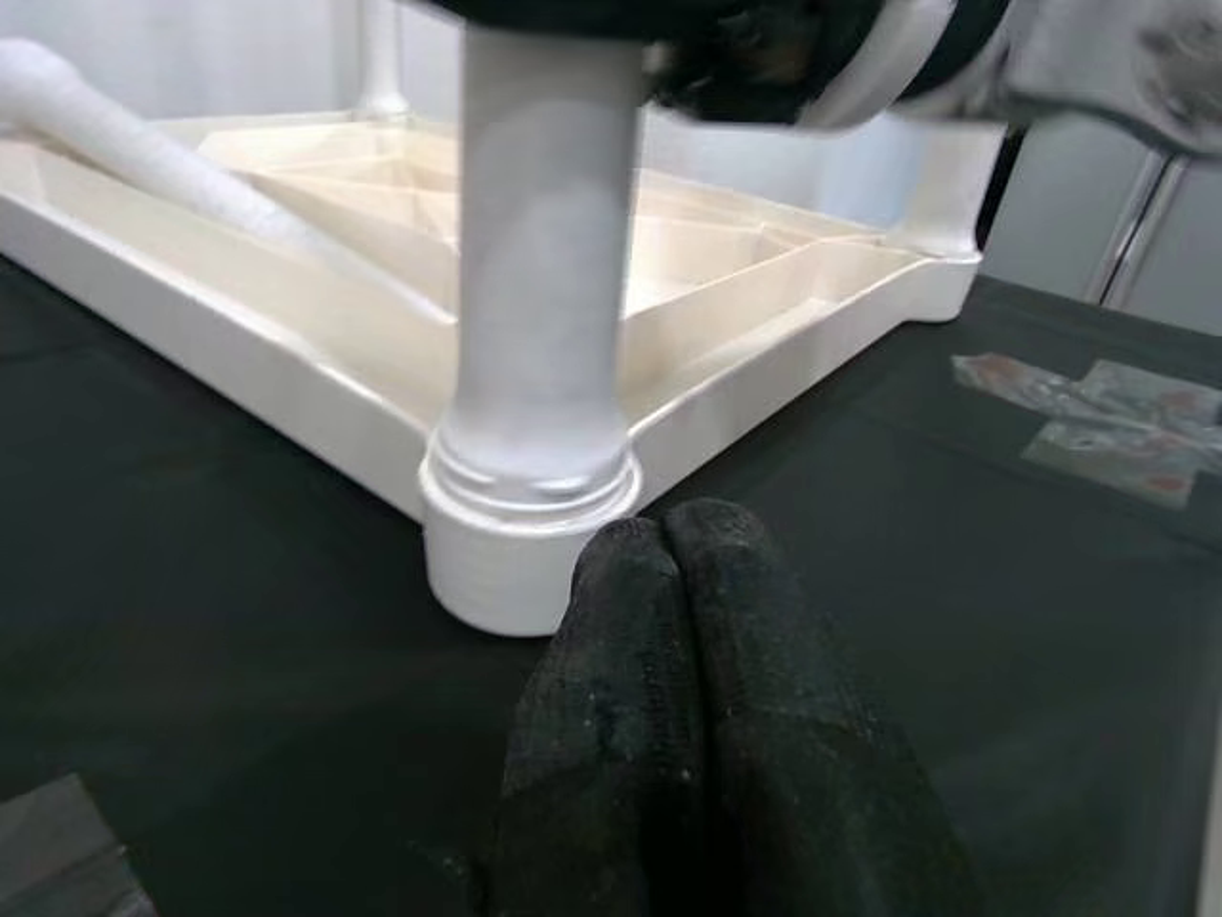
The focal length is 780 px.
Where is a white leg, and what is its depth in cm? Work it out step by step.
Location: (527, 469)
Endpoints: (514, 635), (575, 40)
Apparent size = sqrt((575 - 514)**2 + (635 - 40)**2) = 598 px
Actual size ~ 12.1 cm
Depth = focal length * actual size / apparent size = 780 * 12.1 / 598 = 15.8 cm
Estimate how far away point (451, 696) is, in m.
0.166
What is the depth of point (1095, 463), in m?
0.317
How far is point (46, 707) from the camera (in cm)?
15.5
